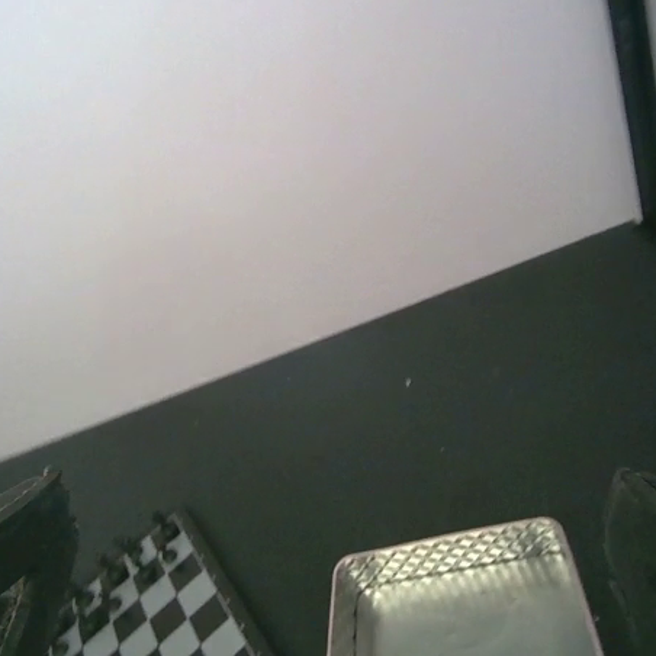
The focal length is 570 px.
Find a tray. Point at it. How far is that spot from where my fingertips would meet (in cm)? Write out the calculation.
Where the fingertips would meet: pixel (338, 507), depth ≈ 9.6 cm
Tray: pixel (494, 589), depth ≈ 41.5 cm
Forward = object depth - fingertip depth = 41.5 - 9.6 = 31.9 cm
Right of the fingertips ≈ 12.4 cm
Down from the fingertips ≈ 17.4 cm
Total distance = √(forward² + right² + down²) = √(31.9² + 12.4² + 17.4²) = 38.4 cm
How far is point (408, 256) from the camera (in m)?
0.75
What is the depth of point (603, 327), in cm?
57.9
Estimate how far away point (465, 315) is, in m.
0.69
